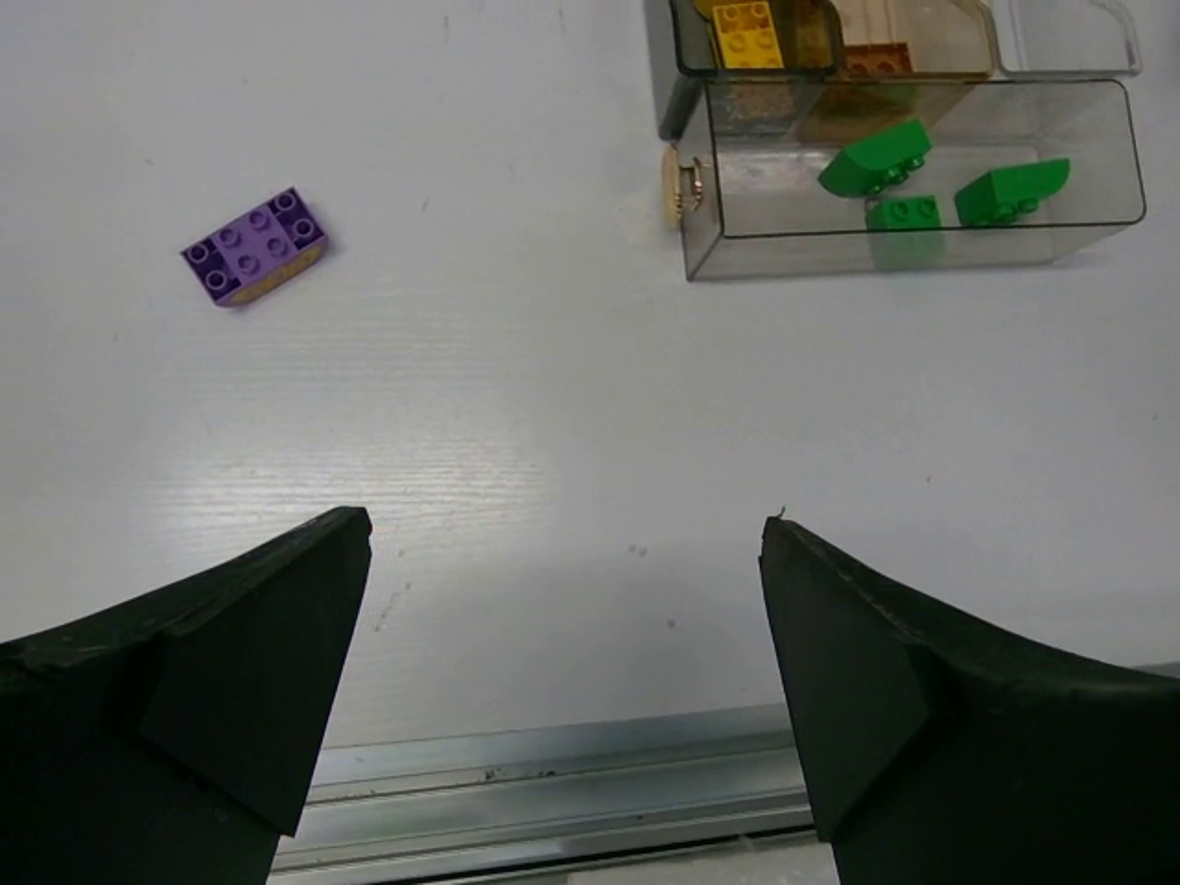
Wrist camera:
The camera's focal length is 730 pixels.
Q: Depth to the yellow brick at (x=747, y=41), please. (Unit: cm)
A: In camera coordinates, the yellow brick at (x=747, y=41) has a depth of 38.7cm.
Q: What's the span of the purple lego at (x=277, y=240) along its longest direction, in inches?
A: At its longest, the purple lego at (x=277, y=240) measures roughly 2.4in.
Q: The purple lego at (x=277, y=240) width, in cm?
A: The purple lego at (x=277, y=240) is approximately 3.6cm in width.
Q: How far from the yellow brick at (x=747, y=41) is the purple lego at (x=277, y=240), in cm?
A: Going straight from the purple lego at (x=277, y=240) to the yellow brick at (x=747, y=41) covers 26.7cm.
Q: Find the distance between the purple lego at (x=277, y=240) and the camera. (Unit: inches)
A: From the lens, the purple lego at (x=277, y=240) is about 13.7in away.
